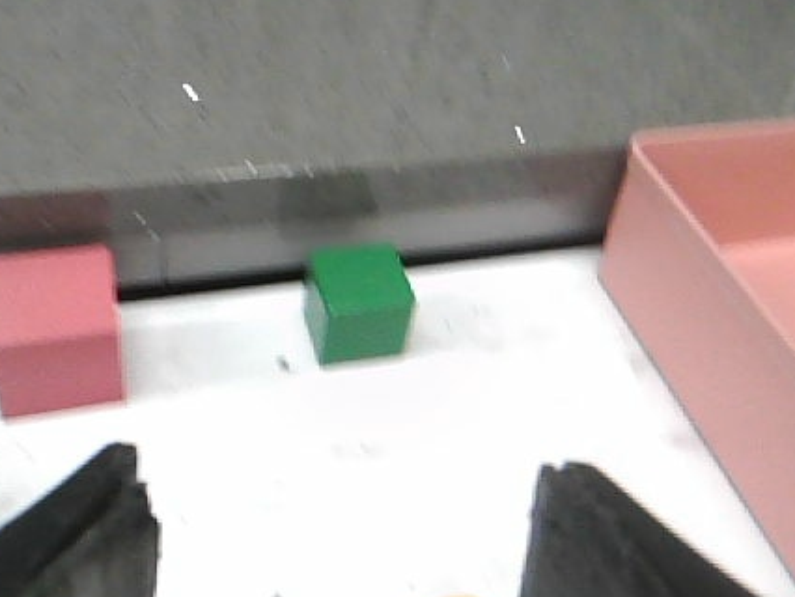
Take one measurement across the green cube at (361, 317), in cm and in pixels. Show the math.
Actual size ≈ 6.1 cm
Endpoints: (351, 246), (367, 357)
Apparent size = √((367 − 351)² + (357 − 246)²) = 112 px
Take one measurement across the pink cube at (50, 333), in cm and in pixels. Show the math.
Actual size ≈ 8.0 cm
Endpoints: (42, 250), (58, 409)
Apparent size = √((58 − 42)² + (409 − 250)²) = 160 px
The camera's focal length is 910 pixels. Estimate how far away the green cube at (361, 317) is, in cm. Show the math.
Depth = focal length × actual size / apparent size = 910 × 6.1 / 112 = 49.6 cm
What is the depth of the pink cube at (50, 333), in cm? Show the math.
Depth = focal length × actual size / apparent size = 910 × 8.0 / 160 = 45.5 cm
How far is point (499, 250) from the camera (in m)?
0.58
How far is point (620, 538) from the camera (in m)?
0.09
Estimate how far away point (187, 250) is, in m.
0.51
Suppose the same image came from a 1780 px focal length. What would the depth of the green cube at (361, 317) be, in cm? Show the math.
Depth = focal length × actual size / apparent size = 1780 × 6.1 / 112 = 96.9 cm
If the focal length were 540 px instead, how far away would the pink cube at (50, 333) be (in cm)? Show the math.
Depth = focal length × actual size / apparent size = 540 × 8.0 / 160 = 27.0 cm
